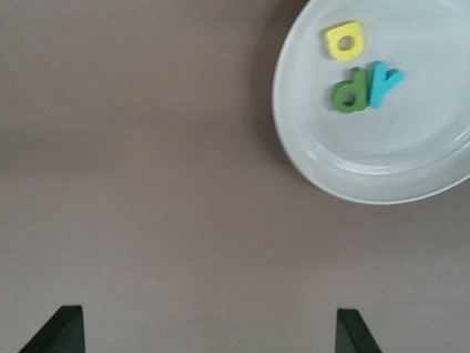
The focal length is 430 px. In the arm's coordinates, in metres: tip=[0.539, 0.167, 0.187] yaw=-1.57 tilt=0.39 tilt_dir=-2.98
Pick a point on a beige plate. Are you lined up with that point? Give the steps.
Beige plate: pixel (461, 138)
Going straight down, the gripper lands at: (208, 120)
Offset right in the image ≈ 0.203 m
Offset up in the image ≈ -0.019 m
Image right, in the arm's axes = (cos(yaw), sin(yaw)) = (cos(-1.57), sin(-1.57)) = (0.001, -1.000)
Image up, in the arm's axes = (-sin(yaw), cos(yaw)) = (1.000, 0.001)
Move = offset right · image right + offset up · image up = 0.203 · (0.001, -1.000) + (-0.019) · (1.000, 0.001) = (-0.019, -0.203) m
Goal = tip + move = (0.539, 0.167) + (-0.019, -0.203) = (0.520, -0.036) m
Length of the move = √((-0.019)² + (-0.203)²) = 0.204 m
Lined up (within 0.02 m)? 0.204 ≥ 0.02, so no
